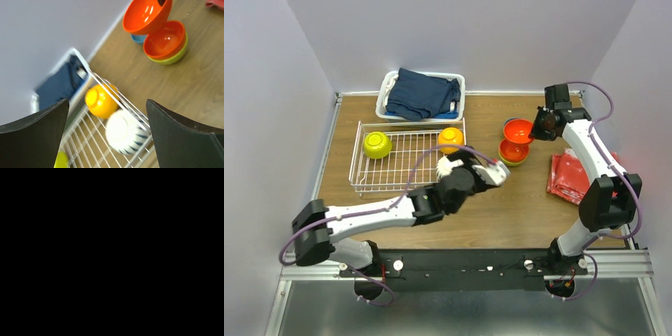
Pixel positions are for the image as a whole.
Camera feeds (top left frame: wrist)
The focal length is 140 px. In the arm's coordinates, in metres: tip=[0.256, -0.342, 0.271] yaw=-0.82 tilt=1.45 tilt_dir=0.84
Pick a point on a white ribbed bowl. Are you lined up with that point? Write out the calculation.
White ribbed bowl: at (126, 131)
Where the gripper would land if it went straight down: (174, 137)
Error right in the image ~ -0.075 m
Error up in the image ~ 0.008 m
Image right, in the arm's axes = (cos(yaw), sin(yaw)) = (cos(-0.82), sin(-0.82)) = (0.682, -0.731)
Image up, in the arm's axes = (-sin(yaw), cos(yaw)) = (0.731, 0.682)
Move = error right * image right + error up * image up = -0.075 * (0.682, -0.731) + 0.008 * (0.731, 0.682) = (-0.045, 0.060) m
New position = tip + move = (0.256, -0.342) + (-0.045, 0.060) = (0.211, -0.282) m
Distance to move = sqrt((-0.045)**2 + 0.060**2) = 0.075 m
Lined up (within 0.02 m)? 0.075 >= 0.02, so no
